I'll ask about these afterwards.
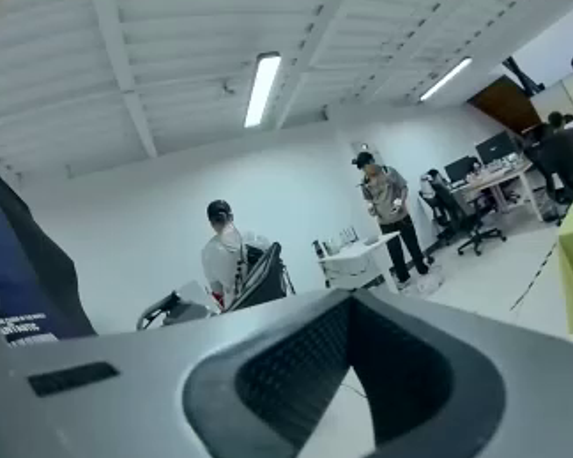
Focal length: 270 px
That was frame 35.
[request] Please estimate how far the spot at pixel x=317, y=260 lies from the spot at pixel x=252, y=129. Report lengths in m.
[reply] 2.08 metres.
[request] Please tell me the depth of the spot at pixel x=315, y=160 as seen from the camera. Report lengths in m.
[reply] 3.95 metres.
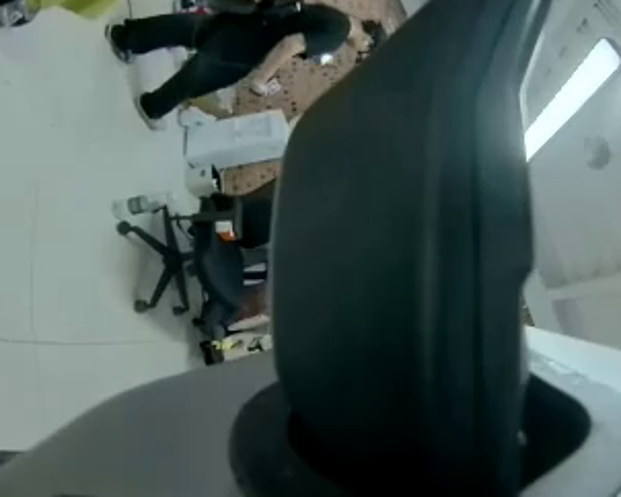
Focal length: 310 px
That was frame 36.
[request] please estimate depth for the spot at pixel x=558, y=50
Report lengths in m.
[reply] 1.42 metres.
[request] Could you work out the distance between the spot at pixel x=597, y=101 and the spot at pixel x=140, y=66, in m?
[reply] 3.16 metres.
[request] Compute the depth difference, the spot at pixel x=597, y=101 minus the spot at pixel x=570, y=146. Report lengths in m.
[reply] -0.40 metres.
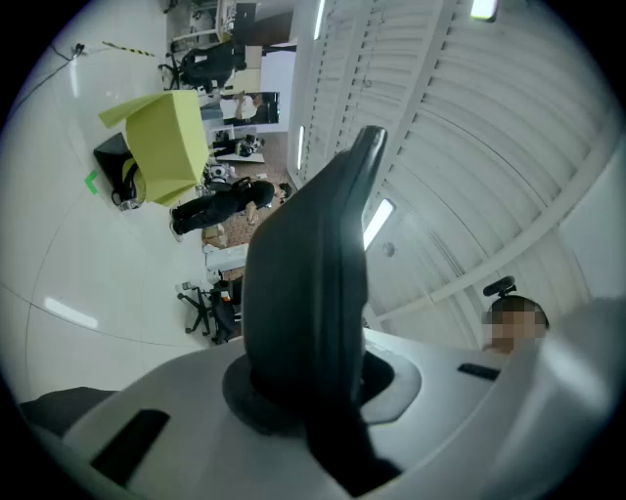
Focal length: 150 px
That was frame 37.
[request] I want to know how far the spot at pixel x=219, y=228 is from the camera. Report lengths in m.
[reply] 2.73 metres.
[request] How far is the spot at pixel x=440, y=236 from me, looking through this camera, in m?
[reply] 1.44 metres.
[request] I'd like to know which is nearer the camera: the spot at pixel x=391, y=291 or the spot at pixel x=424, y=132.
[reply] The spot at pixel x=424, y=132.
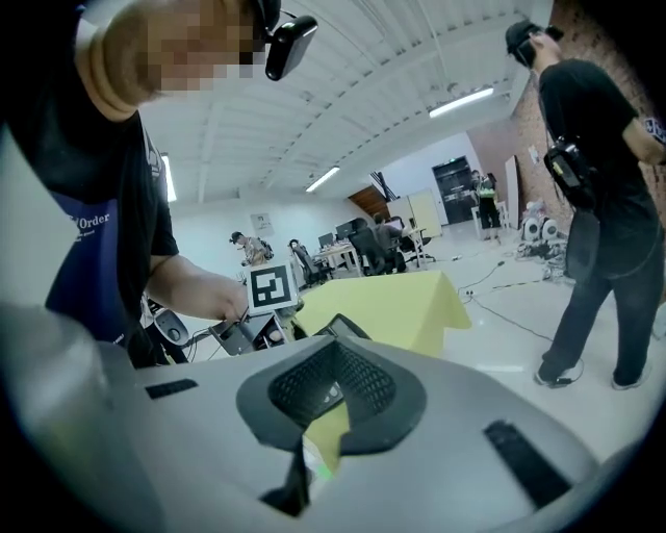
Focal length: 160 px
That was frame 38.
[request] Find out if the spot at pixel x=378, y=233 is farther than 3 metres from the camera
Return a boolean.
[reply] False
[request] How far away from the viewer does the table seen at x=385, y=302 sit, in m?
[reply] 0.47 metres.
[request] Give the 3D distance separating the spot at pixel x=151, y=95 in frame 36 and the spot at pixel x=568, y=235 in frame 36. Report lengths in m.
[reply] 3.31 metres.
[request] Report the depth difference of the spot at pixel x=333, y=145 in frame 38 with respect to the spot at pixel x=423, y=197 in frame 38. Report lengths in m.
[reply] -2.06 metres.
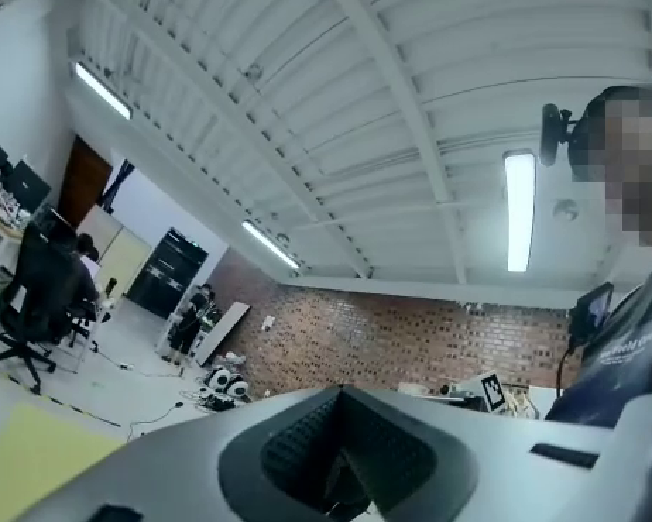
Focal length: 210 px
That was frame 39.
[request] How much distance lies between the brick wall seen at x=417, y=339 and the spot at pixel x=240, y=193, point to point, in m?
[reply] 3.31 metres.
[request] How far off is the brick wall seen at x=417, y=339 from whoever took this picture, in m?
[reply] 2.38 metres.
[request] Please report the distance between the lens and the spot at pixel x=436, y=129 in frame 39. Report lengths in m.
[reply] 1.40 metres.
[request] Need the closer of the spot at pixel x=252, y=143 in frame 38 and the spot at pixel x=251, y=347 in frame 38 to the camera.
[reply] The spot at pixel x=251, y=347 in frame 38.
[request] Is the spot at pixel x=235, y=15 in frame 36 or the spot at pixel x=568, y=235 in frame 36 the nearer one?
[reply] The spot at pixel x=235, y=15 in frame 36.
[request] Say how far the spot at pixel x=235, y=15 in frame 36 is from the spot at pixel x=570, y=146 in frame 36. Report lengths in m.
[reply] 2.49 metres.
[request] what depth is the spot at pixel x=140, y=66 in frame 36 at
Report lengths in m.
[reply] 1.93 metres.
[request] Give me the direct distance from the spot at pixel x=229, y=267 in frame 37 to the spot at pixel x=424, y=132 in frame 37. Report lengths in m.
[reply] 3.62 metres.
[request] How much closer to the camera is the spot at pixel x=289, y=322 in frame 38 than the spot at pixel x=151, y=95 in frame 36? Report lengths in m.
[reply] 1.66 metres.
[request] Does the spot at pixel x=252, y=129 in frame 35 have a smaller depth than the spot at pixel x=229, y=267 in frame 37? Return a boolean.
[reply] False
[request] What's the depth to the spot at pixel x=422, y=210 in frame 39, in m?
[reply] 2.11 metres.
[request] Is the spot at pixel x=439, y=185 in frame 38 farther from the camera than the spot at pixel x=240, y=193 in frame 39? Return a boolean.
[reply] True
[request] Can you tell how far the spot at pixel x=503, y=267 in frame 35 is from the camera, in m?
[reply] 2.21 metres.
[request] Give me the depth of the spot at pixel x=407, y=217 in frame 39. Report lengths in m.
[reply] 2.28 metres.
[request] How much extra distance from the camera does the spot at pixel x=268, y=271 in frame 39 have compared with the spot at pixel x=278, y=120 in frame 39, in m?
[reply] 2.68 metres.
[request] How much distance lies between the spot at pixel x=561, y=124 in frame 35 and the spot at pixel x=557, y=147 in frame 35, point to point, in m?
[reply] 0.53 metres.
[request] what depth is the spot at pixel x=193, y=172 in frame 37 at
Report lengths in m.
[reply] 0.75 metres.
